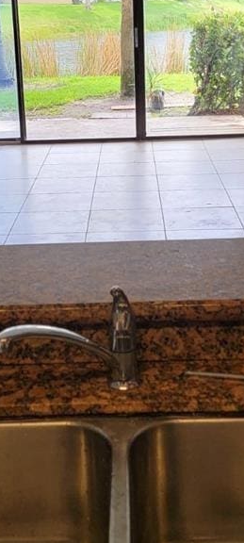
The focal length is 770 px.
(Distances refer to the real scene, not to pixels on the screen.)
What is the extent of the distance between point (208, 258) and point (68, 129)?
249 inches

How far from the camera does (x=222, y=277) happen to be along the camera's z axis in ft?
4.77

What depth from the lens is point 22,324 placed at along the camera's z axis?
134 centimetres

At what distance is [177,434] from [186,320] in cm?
21

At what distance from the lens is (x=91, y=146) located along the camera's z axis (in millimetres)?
7421

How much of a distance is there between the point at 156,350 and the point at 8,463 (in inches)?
12.2

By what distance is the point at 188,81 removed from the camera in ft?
24.9

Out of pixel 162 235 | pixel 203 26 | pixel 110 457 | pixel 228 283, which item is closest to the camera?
pixel 110 457

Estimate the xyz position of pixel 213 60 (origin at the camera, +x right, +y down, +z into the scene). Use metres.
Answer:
(0.92, -2.10, 7.55)

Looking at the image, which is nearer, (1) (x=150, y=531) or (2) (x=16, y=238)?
(1) (x=150, y=531)

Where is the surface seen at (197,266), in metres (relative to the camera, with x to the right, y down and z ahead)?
(0.15, -0.01, 1.52)

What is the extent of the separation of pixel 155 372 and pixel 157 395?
72 millimetres

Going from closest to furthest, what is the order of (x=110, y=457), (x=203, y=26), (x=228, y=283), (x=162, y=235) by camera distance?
1. (x=110, y=457)
2. (x=228, y=283)
3. (x=162, y=235)
4. (x=203, y=26)

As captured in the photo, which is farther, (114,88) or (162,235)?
(114,88)

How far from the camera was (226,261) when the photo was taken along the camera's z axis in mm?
1538

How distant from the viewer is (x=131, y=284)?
1441 millimetres

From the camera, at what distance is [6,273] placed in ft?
5.02

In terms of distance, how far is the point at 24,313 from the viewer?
1356mm

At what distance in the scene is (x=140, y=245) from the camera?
1.69m

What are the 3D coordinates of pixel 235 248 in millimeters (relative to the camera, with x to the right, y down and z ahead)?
(237, -50, 1626)

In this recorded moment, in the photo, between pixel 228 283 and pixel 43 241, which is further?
pixel 43 241

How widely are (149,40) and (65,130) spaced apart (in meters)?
1.23

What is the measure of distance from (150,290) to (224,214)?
375cm
